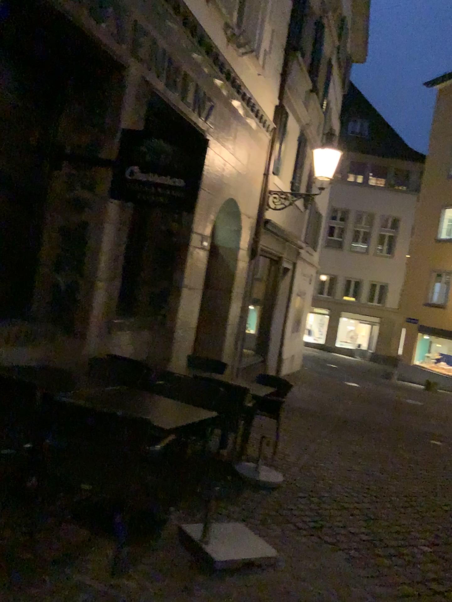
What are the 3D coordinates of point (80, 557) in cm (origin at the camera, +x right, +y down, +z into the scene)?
(-72, 130, 246)

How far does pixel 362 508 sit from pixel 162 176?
122 inches

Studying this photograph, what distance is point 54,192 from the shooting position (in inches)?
174

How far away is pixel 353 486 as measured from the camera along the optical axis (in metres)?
4.48

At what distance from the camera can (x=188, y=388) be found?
13.8ft

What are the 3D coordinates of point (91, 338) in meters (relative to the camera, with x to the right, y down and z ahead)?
(-1.19, 0.40, 4.45)

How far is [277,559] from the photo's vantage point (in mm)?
2859

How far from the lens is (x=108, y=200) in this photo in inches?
176

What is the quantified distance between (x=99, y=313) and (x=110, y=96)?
6.24 ft

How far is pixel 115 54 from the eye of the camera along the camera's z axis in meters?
4.07

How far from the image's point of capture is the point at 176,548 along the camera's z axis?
2.78 metres

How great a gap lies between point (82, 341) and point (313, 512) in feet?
7.75

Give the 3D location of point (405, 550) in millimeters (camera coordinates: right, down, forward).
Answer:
(1183, 1686, 3283)

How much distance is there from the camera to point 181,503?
3445mm

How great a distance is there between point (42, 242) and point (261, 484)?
2.82m

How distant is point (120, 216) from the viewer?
4.66 metres
